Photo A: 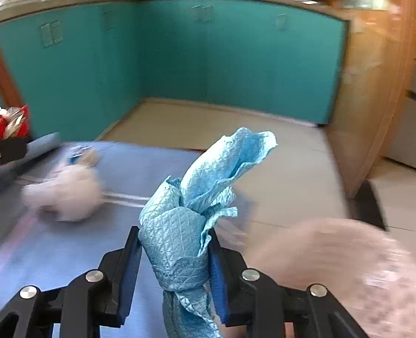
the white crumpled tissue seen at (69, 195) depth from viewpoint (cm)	24.3
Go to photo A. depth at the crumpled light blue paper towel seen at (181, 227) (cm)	9.9
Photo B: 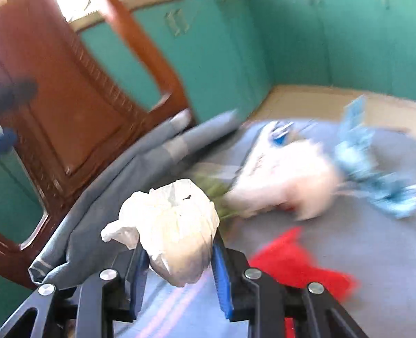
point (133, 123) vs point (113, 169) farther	point (133, 123)
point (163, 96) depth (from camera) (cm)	36.4
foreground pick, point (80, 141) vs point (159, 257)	point (159, 257)
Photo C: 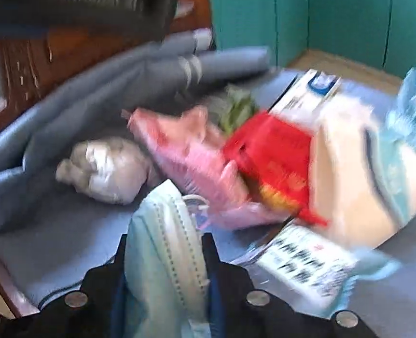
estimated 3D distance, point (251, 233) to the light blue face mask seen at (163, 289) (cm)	12.7
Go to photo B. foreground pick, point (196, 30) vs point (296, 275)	point (296, 275)
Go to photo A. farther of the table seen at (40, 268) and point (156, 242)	table seen at (40, 268)
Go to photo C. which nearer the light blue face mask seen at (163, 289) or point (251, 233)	light blue face mask seen at (163, 289)
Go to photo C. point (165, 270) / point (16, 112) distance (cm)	20.3
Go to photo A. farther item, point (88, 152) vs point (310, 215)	point (310, 215)
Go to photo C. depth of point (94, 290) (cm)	7.8
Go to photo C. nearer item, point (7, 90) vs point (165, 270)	point (165, 270)
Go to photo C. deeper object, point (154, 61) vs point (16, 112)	point (154, 61)
